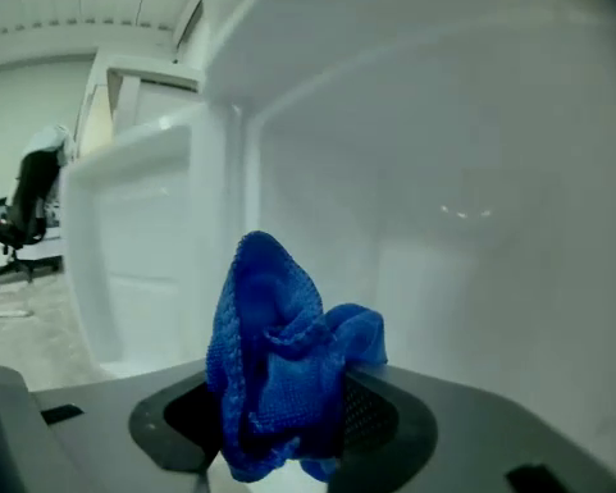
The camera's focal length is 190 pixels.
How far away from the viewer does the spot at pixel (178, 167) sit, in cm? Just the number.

16.9

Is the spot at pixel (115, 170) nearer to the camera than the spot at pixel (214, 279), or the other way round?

spot at pixel (214, 279)

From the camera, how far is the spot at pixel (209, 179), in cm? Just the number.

13.8

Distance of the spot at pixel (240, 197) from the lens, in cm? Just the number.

14.2

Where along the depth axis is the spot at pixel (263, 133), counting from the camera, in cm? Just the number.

13.0

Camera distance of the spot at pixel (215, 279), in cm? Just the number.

14.4

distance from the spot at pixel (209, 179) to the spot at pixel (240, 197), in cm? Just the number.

3.0

